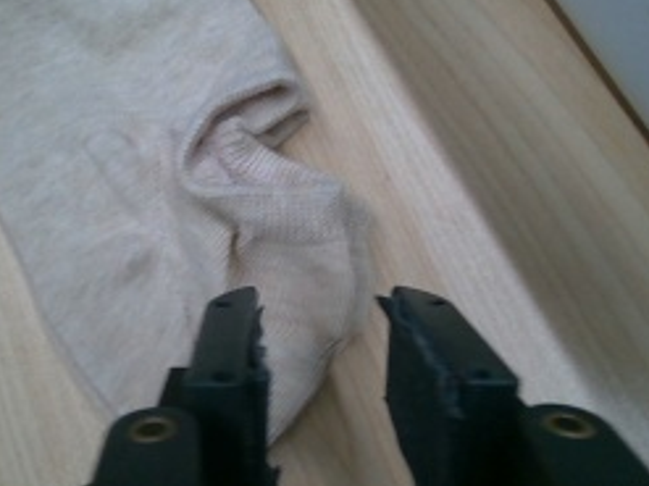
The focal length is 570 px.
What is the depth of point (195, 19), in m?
0.161
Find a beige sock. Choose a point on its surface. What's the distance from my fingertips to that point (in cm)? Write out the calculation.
Where the fingertips would meet: at (320, 327), depth ≈ 11.2 cm
Beige sock: at (127, 77), depth ≈ 15.9 cm
Ahead = object depth - fingertip depth = 15.9 - 11.2 = 4.7 cm
Right of the fingertips ≈ -5.0 cm
Down from the fingertips ≈ -6.7 cm
Total distance = √(ahead² + right² + down²) = √(4.7² + (-5.0)² + (-6.7)²) = 9.6 cm
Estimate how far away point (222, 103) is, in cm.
14.7
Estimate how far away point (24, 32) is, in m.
0.166
